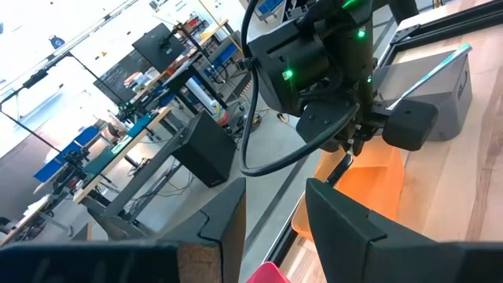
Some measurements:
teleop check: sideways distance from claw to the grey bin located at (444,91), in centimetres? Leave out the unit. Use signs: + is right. 27.7
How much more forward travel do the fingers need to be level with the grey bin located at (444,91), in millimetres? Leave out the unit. 289
